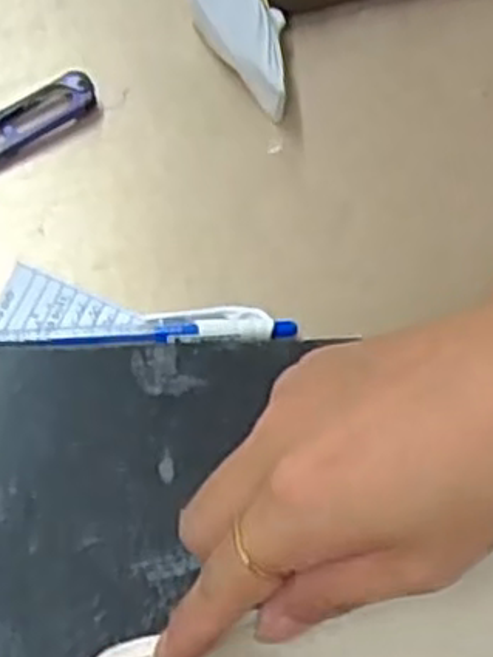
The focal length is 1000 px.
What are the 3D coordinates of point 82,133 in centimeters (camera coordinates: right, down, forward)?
(-6.9, -8.2, 41.9)

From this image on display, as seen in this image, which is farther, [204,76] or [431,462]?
[204,76]

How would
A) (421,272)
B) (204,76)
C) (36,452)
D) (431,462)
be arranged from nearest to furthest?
(431,462) < (36,452) < (421,272) < (204,76)

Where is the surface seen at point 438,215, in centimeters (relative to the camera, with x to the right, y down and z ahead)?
(7.4, -4.4, 39.9)

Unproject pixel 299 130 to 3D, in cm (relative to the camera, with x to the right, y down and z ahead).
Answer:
(2.2, -8.2, 42.2)

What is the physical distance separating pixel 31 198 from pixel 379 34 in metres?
0.169

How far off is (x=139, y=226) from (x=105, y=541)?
134 millimetres

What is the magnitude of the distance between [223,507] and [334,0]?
252 millimetres

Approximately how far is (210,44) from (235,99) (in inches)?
1.13

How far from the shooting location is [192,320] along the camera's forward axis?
0.378 m

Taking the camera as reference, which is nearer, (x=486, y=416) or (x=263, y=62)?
(x=486, y=416)

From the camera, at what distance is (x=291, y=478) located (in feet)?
0.867

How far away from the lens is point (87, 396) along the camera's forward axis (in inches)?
13.74

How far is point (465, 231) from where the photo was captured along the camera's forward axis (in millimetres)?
392

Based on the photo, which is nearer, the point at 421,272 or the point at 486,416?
the point at 486,416

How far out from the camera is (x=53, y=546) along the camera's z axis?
327mm

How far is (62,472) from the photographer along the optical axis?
1.099 ft

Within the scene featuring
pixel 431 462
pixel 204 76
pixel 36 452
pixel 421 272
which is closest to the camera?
pixel 431 462

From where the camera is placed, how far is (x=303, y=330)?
38.0 centimetres

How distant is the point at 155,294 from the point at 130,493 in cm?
8.9

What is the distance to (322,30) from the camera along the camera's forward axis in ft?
1.452

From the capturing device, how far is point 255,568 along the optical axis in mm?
273

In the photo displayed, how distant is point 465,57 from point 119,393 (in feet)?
0.725
